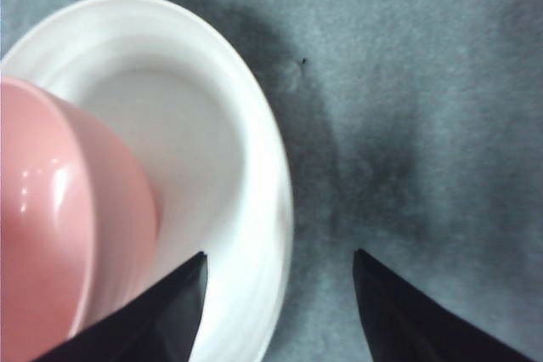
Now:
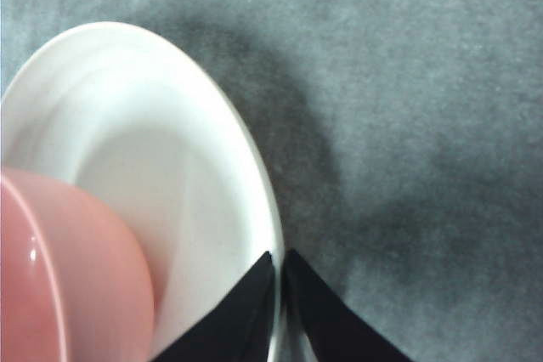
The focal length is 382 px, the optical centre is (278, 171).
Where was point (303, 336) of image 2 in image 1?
on the gripper
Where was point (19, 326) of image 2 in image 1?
out of view
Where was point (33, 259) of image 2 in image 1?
out of view
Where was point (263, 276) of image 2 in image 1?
on the gripper
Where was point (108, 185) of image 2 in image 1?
out of view
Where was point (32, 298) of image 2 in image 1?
out of view
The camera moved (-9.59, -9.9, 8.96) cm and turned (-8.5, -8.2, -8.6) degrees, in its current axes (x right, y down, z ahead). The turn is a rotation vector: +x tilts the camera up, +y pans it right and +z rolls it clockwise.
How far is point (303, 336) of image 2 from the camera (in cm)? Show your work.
In image 1: it moves with the camera, so can't triangulate
Depth by eye ≈ 8.8 cm
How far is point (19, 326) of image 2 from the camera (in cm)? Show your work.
In image 1: out of view, so can't triangulate
Depth by eye ≈ 16.9 cm
